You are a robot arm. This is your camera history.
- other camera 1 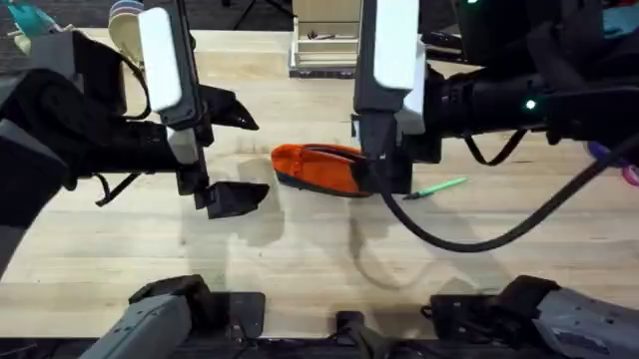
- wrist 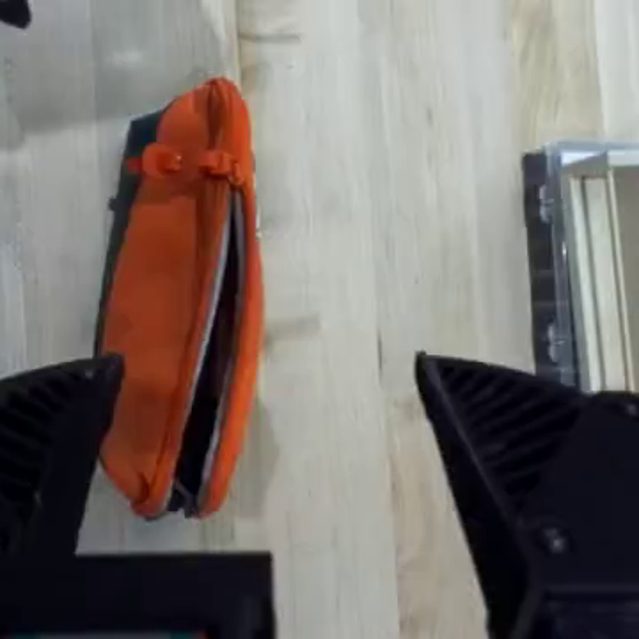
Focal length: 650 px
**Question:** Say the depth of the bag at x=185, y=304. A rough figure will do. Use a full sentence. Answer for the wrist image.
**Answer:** Along the camera's viewing axis, the bag at x=185, y=304 is 32 cm out.

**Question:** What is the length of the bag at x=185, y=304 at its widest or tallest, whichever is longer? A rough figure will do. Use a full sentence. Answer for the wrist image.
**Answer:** Measured end to end, the bag at x=185, y=304 is approximately 22 cm.

